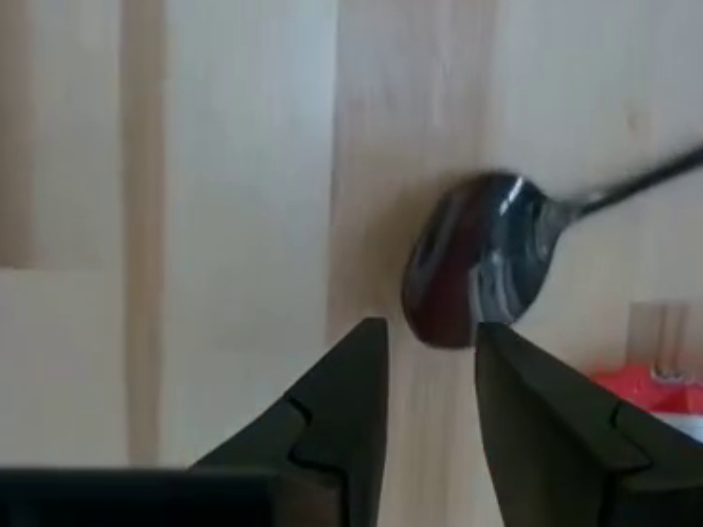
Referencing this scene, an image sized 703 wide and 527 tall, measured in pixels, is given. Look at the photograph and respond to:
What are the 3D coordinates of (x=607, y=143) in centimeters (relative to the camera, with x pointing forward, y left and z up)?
(15.8, -6.7, 3.2)

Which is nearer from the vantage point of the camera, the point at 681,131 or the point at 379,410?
the point at 379,410

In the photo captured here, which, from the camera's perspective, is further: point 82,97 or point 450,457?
point 450,457

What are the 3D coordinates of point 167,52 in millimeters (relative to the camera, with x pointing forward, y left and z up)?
(121, 36, 42)

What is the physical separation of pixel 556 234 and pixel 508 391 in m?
0.077

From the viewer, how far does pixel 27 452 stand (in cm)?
12.7

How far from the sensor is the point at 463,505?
0.163 meters

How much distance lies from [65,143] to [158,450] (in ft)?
0.217

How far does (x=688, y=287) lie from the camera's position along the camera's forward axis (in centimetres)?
17.6

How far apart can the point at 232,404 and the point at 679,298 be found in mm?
129

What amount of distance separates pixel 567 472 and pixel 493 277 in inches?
2.84

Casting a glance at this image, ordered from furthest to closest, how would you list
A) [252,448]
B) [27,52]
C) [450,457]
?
[450,457]
[27,52]
[252,448]

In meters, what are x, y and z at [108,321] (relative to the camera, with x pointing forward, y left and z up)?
(0.127, 0.049, -0.012)

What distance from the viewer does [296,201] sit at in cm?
13.5

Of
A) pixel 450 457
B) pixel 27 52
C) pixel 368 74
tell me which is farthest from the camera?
pixel 450 457

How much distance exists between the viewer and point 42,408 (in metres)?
0.126

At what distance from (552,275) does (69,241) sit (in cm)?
11.4

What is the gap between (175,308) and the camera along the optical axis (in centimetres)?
13.1

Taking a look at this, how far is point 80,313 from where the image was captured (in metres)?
0.125

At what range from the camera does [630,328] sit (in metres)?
0.171

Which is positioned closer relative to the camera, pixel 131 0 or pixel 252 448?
pixel 252 448

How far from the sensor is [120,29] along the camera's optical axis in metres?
0.118
